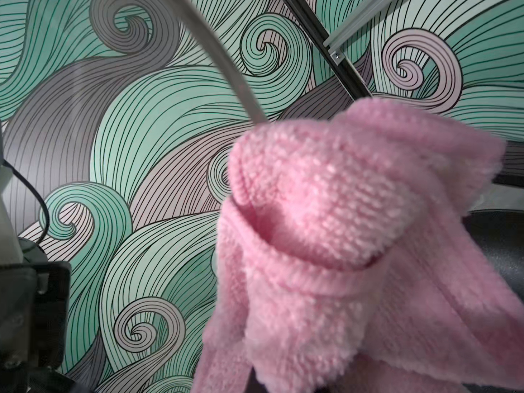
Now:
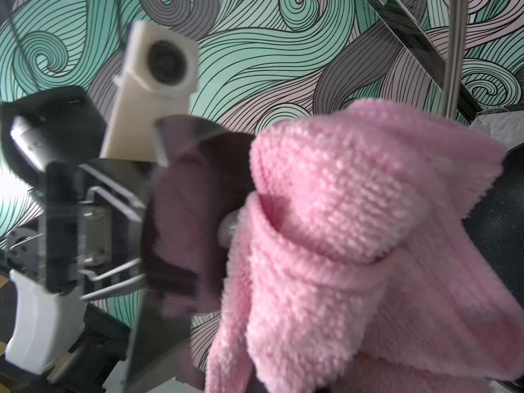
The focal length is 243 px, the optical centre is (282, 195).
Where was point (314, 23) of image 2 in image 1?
[273, 70]
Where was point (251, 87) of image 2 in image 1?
[207, 124]
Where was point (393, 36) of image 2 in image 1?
[345, 92]
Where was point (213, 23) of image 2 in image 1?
[171, 57]
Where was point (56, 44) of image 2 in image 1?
out of view
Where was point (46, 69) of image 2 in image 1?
out of view
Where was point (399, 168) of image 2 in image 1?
moved
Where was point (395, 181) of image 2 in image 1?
moved
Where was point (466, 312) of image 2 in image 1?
moved
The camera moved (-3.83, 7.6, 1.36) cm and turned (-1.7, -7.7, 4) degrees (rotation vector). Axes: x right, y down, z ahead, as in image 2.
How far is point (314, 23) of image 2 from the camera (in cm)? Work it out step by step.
In image 1: (273, 70)
Lens distortion: small, but non-square pixels can throw off triangulation
Depth by eye ≈ 58.3 cm
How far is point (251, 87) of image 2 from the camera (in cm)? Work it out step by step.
In image 1: (207, 124)
Lens distortion: small, but non-square pixels can throw off triangulation
Depth by eye ≈ 59.9 cm
